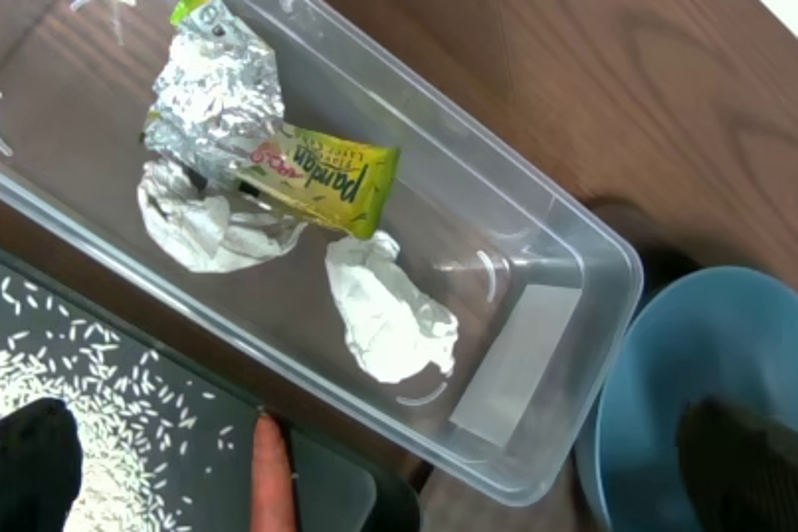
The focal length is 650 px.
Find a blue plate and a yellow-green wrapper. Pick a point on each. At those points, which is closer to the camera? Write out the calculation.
Blue plate: at (729, 341), depth ≈ 43.3 cm
Yellow-green wrapper: at (327, 175), depth ≈ 32.2 cm
Depths: 32.2 < 43.3
Answer: yellow-green wrapper
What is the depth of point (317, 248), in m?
0.35
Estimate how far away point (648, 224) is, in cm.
43.4
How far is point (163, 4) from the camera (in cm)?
33.9
